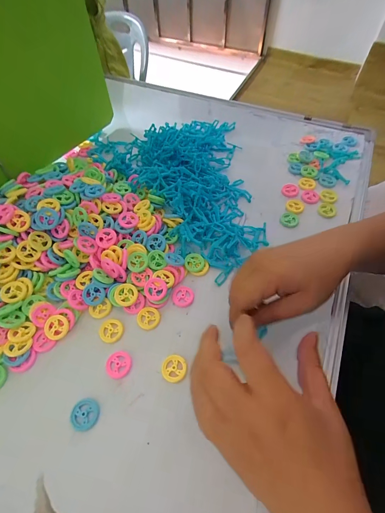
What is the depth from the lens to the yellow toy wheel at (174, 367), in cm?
31.3
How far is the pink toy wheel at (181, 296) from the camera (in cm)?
36.3
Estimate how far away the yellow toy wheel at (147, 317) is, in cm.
34.5
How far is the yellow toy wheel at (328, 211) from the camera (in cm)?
44.5
